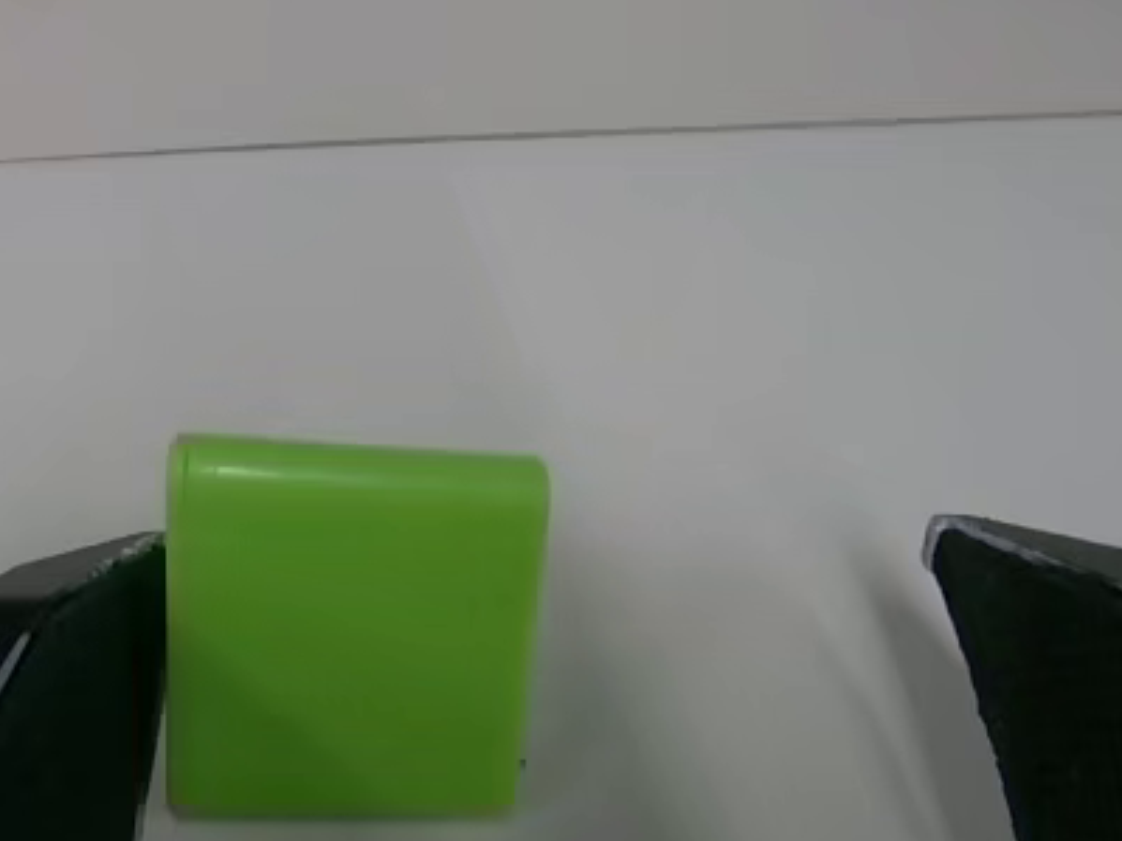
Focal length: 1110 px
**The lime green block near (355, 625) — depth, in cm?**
9.0

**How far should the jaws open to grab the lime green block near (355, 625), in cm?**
3.0

